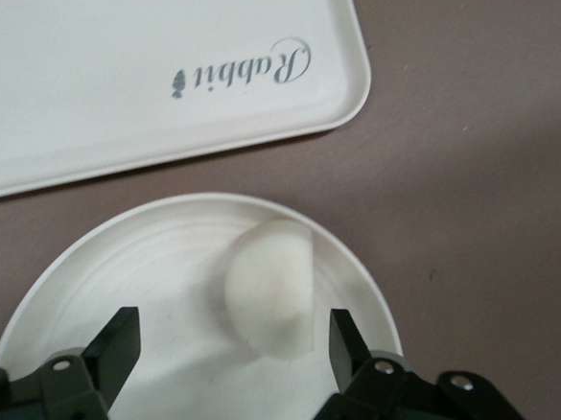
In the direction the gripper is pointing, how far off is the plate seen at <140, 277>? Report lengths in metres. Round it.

0.03 metres

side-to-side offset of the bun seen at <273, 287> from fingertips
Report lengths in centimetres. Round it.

right 2 centimetres

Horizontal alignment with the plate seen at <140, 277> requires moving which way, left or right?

left

